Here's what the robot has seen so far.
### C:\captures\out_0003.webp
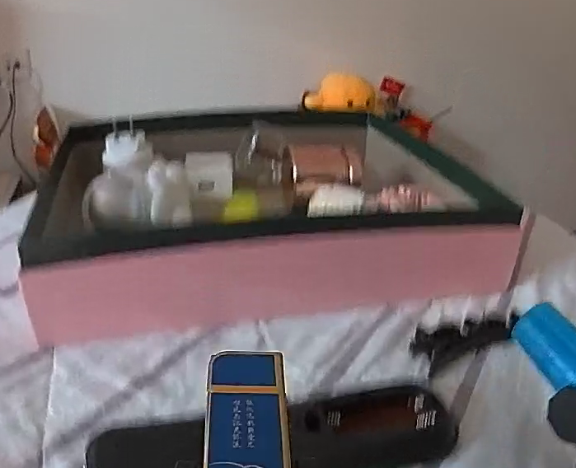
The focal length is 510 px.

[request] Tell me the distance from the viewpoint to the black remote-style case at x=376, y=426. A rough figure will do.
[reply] ~0.19 m
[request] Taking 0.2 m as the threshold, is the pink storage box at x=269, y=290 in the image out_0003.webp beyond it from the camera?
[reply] Yes
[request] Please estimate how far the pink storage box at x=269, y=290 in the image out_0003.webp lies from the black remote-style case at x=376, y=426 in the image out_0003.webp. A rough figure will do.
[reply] ~0.09 m
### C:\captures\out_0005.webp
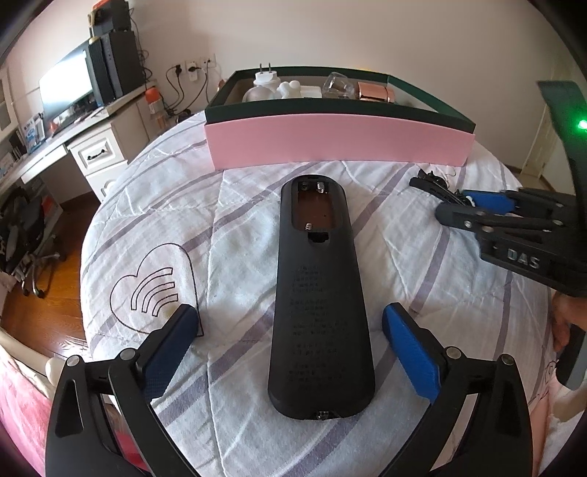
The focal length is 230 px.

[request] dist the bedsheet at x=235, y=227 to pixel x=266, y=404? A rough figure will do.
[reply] ~0.10 m
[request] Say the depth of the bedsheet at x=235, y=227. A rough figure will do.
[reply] ~0.14 m
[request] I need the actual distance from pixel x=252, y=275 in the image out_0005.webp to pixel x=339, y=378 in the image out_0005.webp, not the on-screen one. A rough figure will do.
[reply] ~0.07 m
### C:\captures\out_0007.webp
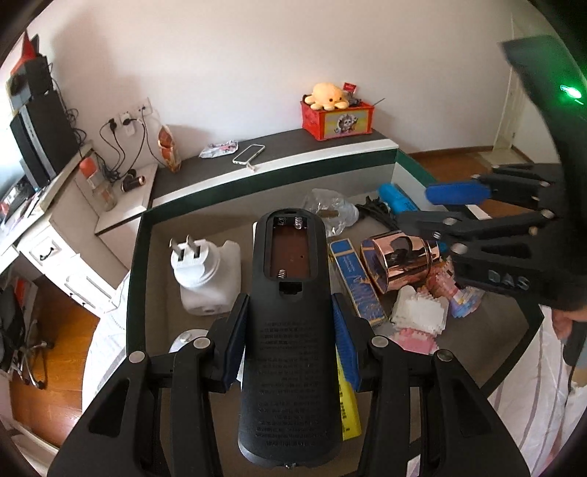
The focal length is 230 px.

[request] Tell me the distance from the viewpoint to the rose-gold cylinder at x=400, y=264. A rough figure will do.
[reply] ~0.15 m
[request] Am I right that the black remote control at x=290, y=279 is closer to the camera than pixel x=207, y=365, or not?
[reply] No
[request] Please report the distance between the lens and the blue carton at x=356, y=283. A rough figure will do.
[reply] ~0.17 m
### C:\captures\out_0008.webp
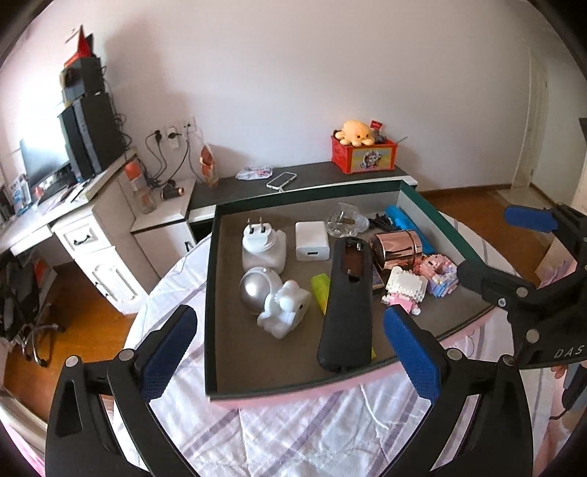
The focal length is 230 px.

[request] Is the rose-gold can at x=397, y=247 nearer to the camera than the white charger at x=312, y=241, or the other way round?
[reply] The rose-gold can
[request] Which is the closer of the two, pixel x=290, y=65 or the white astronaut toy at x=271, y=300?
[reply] The white astronaut toy at x=271, y=300
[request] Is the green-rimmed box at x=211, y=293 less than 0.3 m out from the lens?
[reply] Yes
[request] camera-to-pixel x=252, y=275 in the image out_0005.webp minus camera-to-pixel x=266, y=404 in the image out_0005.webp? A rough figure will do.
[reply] ~0.04 m
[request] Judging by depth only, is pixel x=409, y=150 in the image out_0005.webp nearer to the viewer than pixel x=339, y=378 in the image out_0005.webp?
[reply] No
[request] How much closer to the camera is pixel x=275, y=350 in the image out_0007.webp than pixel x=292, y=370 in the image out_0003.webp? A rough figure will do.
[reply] 0.14 m
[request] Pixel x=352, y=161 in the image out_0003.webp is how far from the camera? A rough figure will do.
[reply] ~0.36 m
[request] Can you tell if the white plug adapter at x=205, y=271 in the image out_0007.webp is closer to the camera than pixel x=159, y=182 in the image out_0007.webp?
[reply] Yes
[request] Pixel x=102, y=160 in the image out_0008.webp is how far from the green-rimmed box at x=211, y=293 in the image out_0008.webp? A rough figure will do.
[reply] ~0.95 m
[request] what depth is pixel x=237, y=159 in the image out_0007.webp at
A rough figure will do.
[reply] ~0.92 m
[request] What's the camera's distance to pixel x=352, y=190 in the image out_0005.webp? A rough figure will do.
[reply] ~0.16 m
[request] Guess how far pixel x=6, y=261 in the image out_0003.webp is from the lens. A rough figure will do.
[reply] ~0.30 m
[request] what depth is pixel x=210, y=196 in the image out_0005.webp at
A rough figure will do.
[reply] ~0.16 m
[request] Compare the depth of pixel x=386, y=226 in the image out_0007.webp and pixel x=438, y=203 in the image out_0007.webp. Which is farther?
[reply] Pixel x=386, y=226 in the image out_0007.webp
